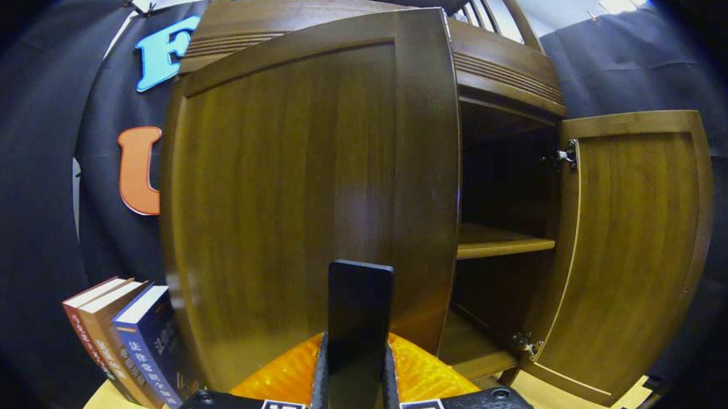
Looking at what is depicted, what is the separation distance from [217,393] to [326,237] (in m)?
0.117

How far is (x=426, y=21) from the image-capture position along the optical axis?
128 mm

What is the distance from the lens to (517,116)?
329 mm

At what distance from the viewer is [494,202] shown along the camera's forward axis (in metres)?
0.533

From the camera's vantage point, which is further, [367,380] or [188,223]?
[188,223]

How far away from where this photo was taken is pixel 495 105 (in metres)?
0.310

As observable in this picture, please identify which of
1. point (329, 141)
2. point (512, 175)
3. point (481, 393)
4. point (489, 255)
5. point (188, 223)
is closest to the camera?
point (481, 393)

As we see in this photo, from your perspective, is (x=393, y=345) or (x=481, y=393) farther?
(x=393, y=345)

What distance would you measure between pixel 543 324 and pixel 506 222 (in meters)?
0.244

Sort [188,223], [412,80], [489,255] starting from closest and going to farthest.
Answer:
[412,80]
[188,223]
[489,255]

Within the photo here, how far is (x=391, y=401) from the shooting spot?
0.065m

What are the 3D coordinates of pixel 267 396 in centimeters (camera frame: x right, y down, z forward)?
(-3.4, 7.8, 6.6)

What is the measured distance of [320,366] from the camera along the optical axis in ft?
0.312

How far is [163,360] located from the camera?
234mm

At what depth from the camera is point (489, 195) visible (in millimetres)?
548

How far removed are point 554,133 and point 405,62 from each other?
364 mm

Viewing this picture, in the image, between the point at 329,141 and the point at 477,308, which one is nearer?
the point at 329,141

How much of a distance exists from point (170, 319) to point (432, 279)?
1.389ft

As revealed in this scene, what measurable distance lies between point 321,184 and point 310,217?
2.4 cm

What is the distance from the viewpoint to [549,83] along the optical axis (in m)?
0.323

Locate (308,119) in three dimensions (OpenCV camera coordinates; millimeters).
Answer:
(-35, -62, 161)

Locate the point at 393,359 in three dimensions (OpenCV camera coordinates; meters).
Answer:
(0.014, 0.079, 0.100)

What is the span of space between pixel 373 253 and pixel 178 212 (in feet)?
0.632
